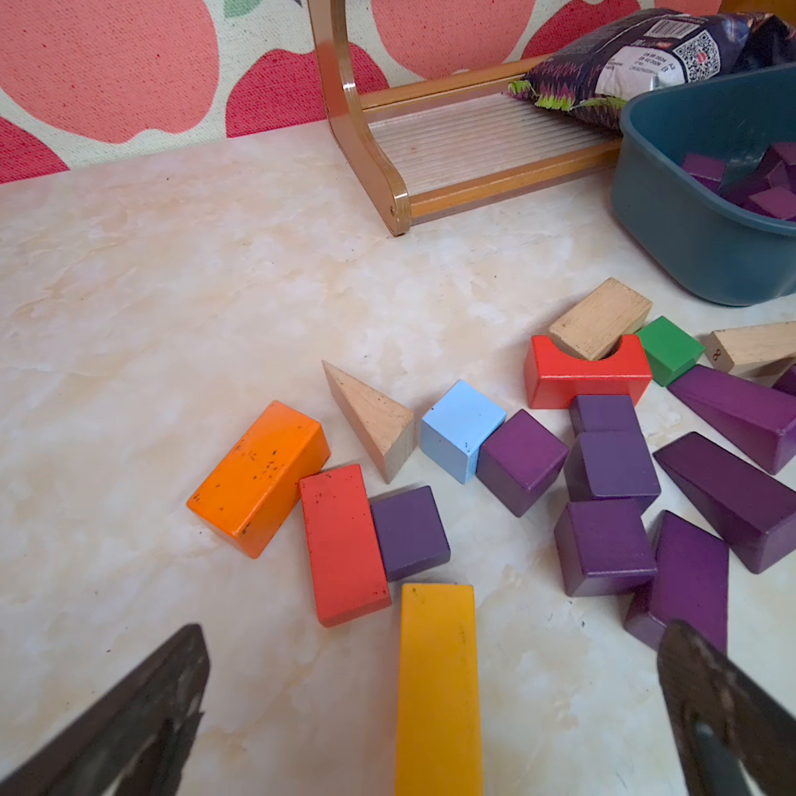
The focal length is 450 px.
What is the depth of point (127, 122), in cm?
42.5
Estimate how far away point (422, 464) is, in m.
0.229
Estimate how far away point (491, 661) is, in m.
0.180
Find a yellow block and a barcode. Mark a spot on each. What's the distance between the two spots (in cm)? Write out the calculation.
Yellow block: at (437, 739), depth ≈ 15.1 cm
Barcode: at (671, 28), depth ≈ 35.3 cm
Difference in the image plane ≈ 42.4 cm
Depth difference = 35.3 − 15.1 = 20.2 cm
Straight-line distance = √(difference in the image plane² + depth difference²) = √(42.4² + 20.2²) = 47.0 cm
